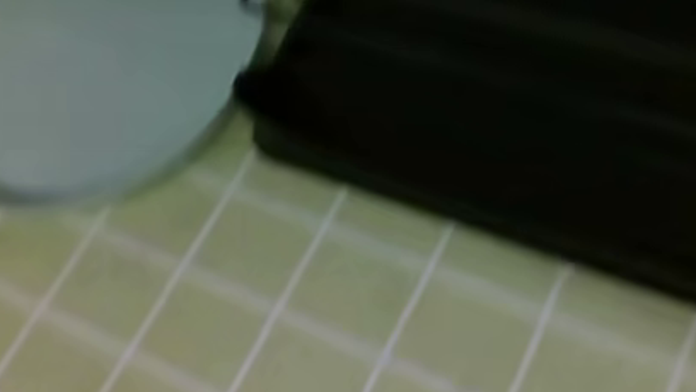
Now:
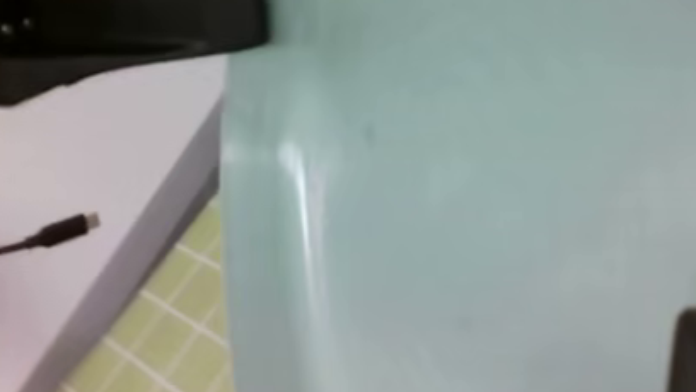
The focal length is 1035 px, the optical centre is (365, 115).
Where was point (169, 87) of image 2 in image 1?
out of view
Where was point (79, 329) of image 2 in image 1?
out of view
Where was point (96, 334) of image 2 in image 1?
out of view
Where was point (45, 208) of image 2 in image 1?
out of view
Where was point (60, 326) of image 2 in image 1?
out of view
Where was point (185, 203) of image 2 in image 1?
out of view
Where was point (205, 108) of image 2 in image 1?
out of view
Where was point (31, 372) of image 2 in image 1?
out of view
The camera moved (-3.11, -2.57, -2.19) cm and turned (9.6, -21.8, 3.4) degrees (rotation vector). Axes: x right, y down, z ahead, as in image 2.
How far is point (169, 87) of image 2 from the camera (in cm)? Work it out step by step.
In image 1: out of view, so can't triangulate
Estimated depth ≈ 83.4 cm
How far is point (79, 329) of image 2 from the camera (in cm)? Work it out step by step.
In image 1: out of view, so can't triangulate
Estimated depth ≈ 73.0 cm
